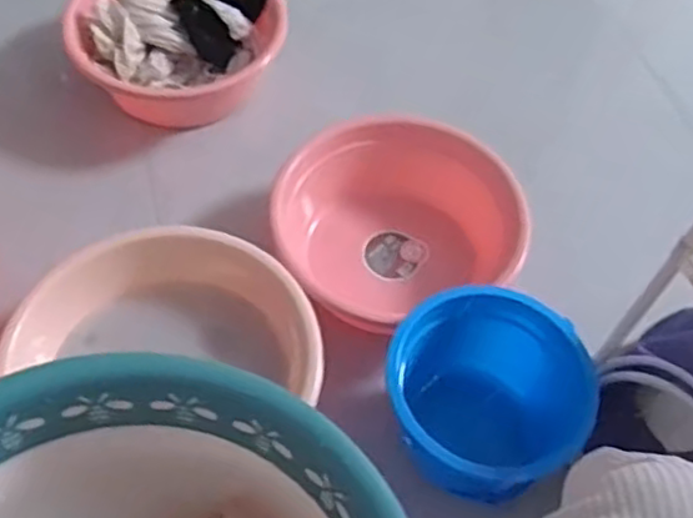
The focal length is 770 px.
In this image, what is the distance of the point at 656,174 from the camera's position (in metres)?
1.963

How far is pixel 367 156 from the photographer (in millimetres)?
1023

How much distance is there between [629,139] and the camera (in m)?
2.075

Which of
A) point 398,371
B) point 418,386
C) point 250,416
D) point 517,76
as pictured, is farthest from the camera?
point 517,76

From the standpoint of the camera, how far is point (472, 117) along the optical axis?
210.3 cm

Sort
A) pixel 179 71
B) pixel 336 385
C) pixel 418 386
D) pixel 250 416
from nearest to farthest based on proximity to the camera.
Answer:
pixel 250 416, pixel 418 386, pixel 336 385, pixel 179 71

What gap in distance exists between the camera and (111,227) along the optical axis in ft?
3.186

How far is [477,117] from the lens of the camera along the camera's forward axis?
210.9 cm

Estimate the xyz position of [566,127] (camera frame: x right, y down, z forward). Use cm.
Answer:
(63.1, -37.6, 223.0)

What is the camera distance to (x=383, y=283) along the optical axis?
99.0cm

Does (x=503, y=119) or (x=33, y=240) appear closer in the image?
(x=33, y=240)

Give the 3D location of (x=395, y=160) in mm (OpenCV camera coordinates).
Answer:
(64, -129, 1016)

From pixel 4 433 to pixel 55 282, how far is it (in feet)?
1.133

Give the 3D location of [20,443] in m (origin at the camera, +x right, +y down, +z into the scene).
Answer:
(-0.215, 0.122, 0.507)

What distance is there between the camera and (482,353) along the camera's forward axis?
2.753 ft

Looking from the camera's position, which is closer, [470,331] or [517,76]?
[470,331]

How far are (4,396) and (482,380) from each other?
509 mm

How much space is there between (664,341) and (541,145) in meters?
1.449

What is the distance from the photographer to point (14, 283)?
37.23 inches

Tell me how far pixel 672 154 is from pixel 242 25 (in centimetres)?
129.5

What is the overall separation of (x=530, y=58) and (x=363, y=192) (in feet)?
3.992

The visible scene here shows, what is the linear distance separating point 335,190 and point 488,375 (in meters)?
0.342

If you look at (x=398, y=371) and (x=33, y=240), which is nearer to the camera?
(x=398, y=371)
